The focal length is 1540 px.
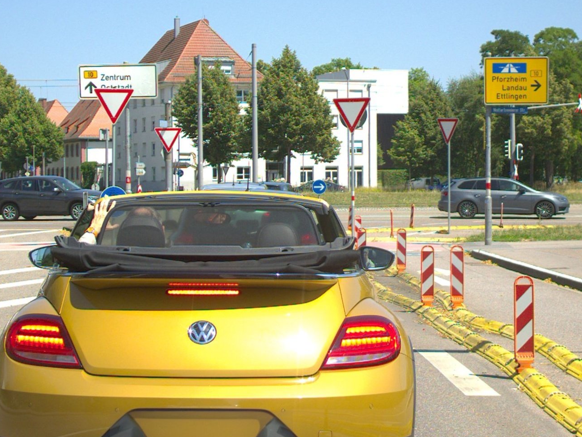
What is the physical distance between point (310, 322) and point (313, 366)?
204mm

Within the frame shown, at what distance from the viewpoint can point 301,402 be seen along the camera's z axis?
587 centimetres

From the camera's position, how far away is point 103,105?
32.1m

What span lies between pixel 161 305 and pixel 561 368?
716 cm

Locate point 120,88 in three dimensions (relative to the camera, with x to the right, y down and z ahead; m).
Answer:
(-3.97, -3.01, 35.85)

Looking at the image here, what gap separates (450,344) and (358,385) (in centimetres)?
853

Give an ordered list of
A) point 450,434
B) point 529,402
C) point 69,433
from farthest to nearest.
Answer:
point 529,402 > point 450,434 > point 69,433

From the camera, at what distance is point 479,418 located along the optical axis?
32.6 ft

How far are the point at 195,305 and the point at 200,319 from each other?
145mm

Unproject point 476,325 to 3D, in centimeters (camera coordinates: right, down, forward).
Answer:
(197, 113, 1643)

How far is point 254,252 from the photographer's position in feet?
24.0

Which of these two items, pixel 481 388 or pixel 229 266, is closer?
pixel 229 266

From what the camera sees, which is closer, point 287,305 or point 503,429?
point 287,305

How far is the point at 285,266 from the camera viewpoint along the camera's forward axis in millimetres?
6319

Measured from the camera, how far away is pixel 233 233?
731 cm

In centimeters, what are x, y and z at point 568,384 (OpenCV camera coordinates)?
(209, 124, 1167)

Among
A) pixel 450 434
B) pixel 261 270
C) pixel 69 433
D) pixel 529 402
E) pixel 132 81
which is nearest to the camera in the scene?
pixel 69 433

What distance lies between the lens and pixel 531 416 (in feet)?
33.1

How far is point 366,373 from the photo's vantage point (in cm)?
616

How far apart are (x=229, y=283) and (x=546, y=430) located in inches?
155

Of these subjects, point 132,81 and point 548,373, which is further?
point 132,81

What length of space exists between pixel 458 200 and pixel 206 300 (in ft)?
157

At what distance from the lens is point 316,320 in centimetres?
618
